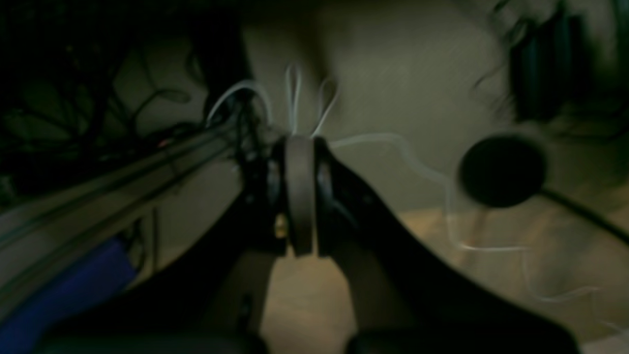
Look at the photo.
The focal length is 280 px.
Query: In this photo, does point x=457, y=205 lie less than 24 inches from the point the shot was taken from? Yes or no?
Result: yes
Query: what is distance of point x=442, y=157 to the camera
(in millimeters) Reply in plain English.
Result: Point x=442, y=157 sits 322 millimeters from the camera.
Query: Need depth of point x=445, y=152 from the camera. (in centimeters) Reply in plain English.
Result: In this image, the depth of point x=445, y=152 is roughly 32.0 centimeters.
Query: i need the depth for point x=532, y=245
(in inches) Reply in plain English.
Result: Point x=532, y=245 sits 13.5 inches from the camera.
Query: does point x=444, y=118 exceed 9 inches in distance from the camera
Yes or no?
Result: yes
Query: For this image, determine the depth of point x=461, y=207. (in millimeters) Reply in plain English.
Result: The depth of point x=461, y=207 is 336 millimeters.
